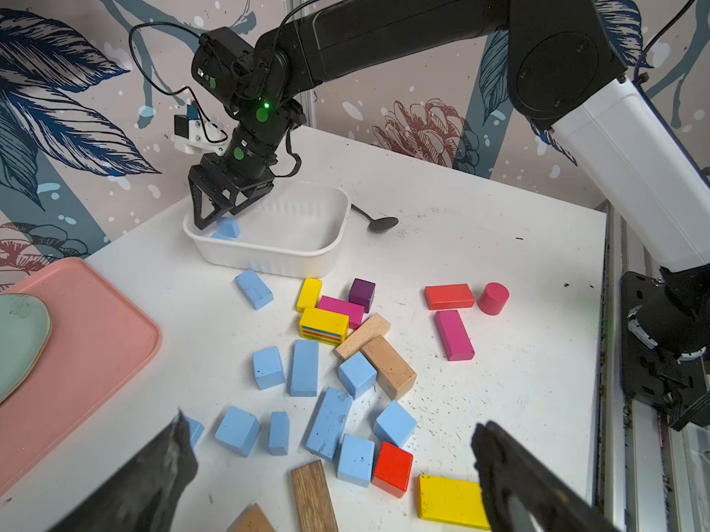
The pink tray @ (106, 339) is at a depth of 39.3 centimetres.
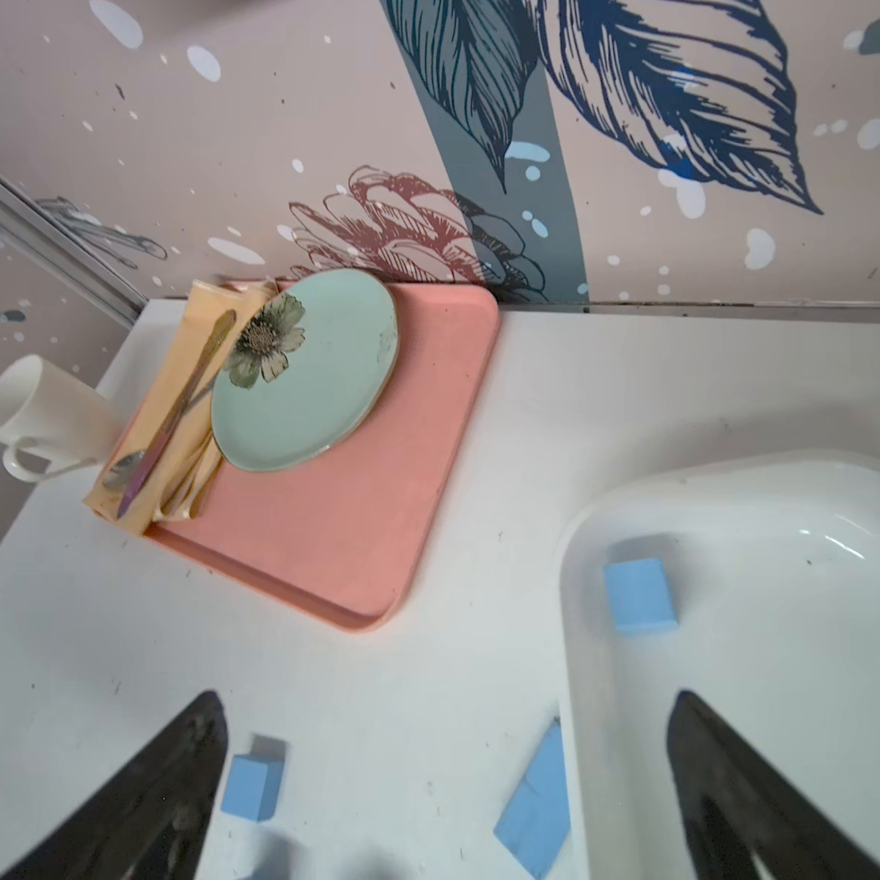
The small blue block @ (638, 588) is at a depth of 25.1 centimetres.
